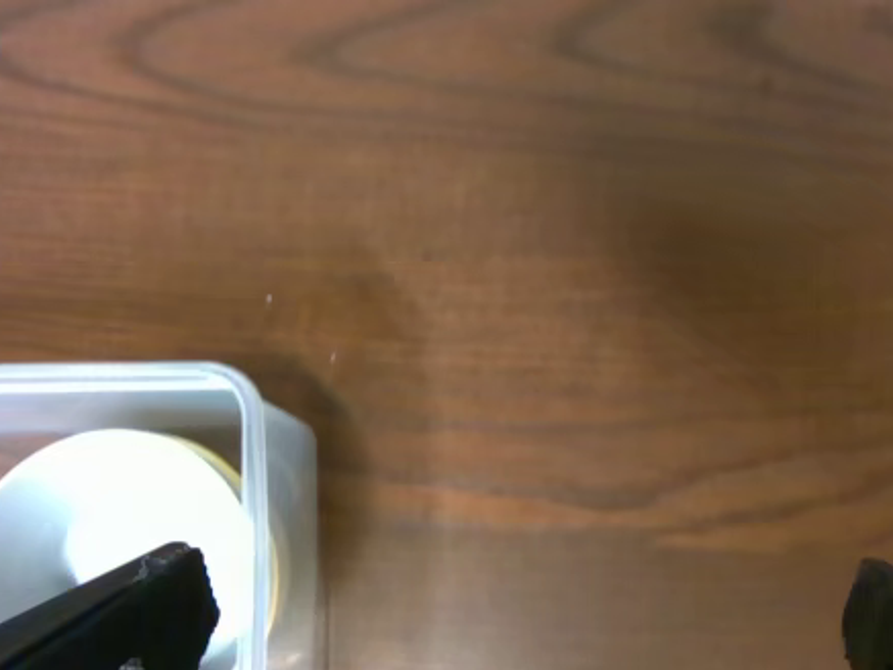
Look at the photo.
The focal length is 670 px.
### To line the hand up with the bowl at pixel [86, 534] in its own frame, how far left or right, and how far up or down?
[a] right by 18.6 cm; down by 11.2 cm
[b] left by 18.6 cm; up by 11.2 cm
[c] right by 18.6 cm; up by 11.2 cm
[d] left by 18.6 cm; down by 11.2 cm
d

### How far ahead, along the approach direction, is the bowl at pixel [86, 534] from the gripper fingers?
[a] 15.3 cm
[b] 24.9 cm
a

